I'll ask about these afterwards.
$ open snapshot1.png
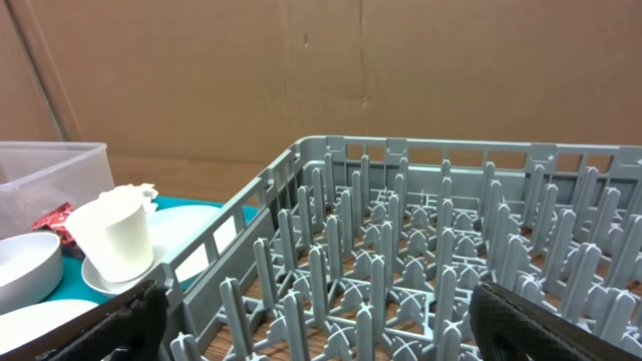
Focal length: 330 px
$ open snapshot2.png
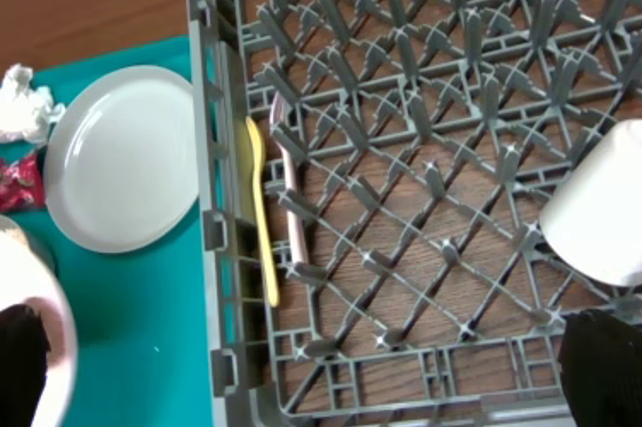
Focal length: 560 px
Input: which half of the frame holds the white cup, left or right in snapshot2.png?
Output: right
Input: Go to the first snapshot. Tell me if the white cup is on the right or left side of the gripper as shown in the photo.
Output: left
